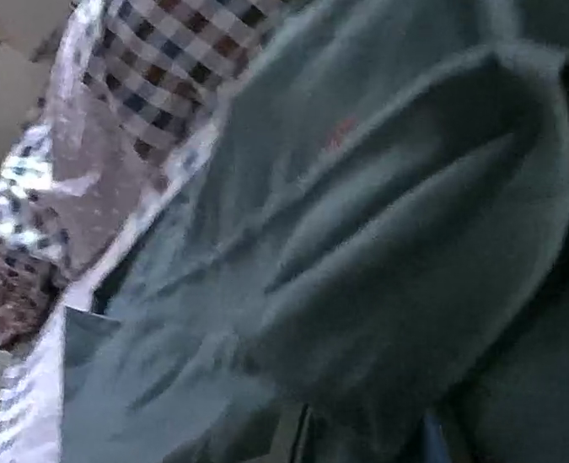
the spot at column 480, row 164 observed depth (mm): 116
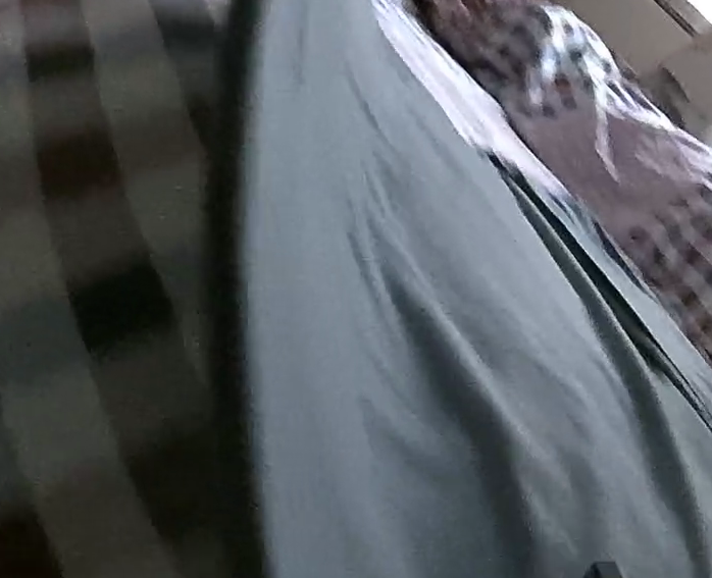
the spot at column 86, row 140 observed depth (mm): 168
